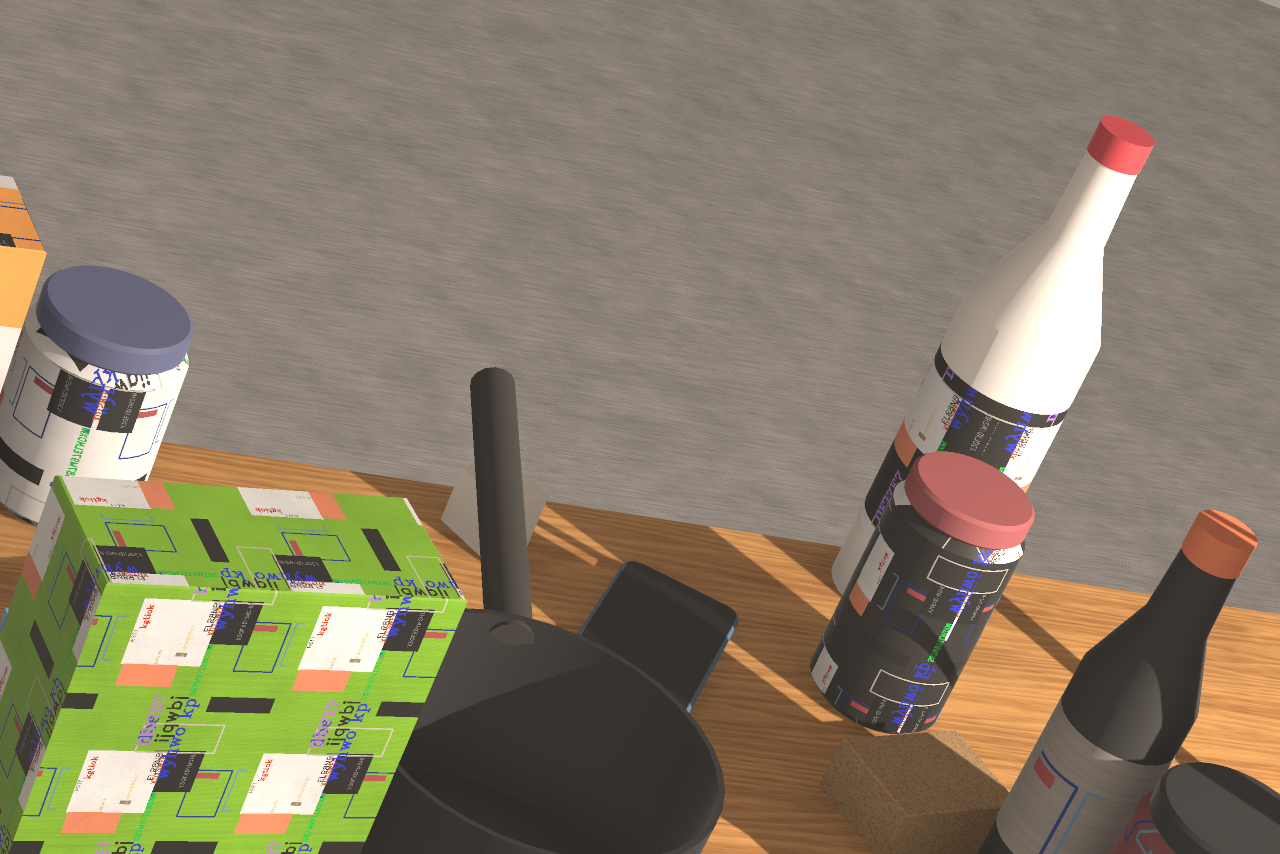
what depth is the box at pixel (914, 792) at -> Roughly 1.6 m
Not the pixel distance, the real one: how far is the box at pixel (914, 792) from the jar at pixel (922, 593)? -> Roughly 0.1 m
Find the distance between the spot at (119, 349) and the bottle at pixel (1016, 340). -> Roughly 0.5 m
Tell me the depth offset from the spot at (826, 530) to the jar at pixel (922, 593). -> Roughly -1.5 m
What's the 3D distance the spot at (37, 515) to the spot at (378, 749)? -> Roughly 0.4 m
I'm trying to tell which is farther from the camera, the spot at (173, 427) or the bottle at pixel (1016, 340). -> The spot at (173, 427)
